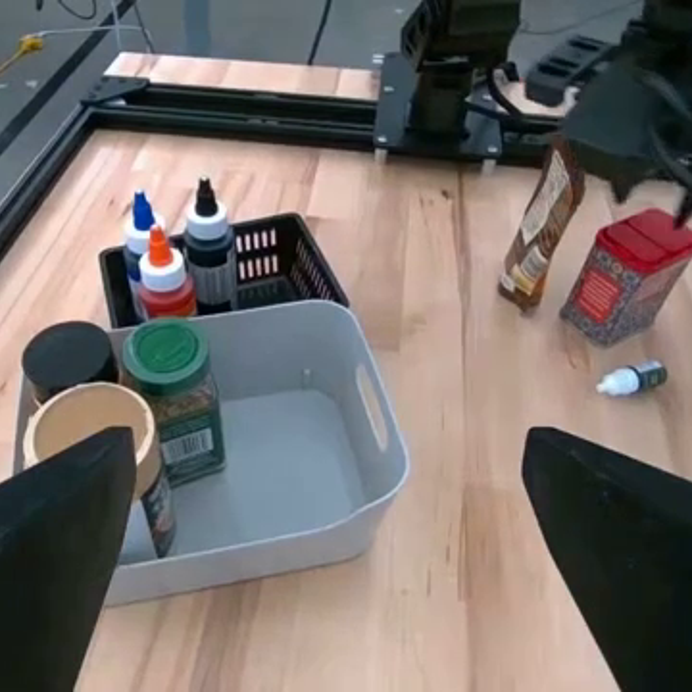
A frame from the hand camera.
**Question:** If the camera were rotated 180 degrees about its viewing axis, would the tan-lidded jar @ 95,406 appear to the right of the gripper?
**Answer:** yes

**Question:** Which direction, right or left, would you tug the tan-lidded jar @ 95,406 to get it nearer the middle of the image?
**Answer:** right

